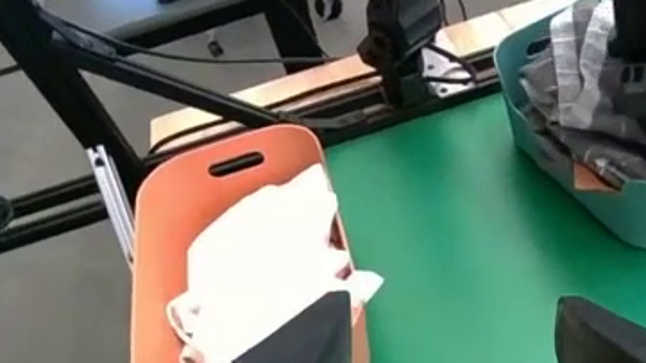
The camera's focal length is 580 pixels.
Q1. depth from camera for point (36, 294)
Measure in mm. Roughly is fine. Format: JSON
A1. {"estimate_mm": 1977}

Q2. depth from camera for point (226, 220)
Measure in mm. Roughly is fine. Format: JSON
A2. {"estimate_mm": 578}

Q3. depth from camera for point (423, 260)
Measure in mm. Roughly is fine. Format: JSON
A3. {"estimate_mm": 603}

Q4. depth from camera for point (489, 197)
Measure in mm. Roughly is fine. Format: JSON
A4. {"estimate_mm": 637}

Q5. depth from camera for point (52, 167)
Measure in mm. Roughly is fine. Format: JSON
A5. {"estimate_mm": 2378}

Q6. depth from camera for point (129, 65)
Measure in mm. Roughly is fine. Format: JSON
A6. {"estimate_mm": 659}

Q7. From this vantage point, how far off is point (117, 43)? Measure in mm. Roughly is fine. Format: JSON
A7. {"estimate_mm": 670}

Q8. dist point (226, 220) to point (423, 260)? Measure in mm. Roughly is fine. Format: JSON
A8. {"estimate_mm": 205}

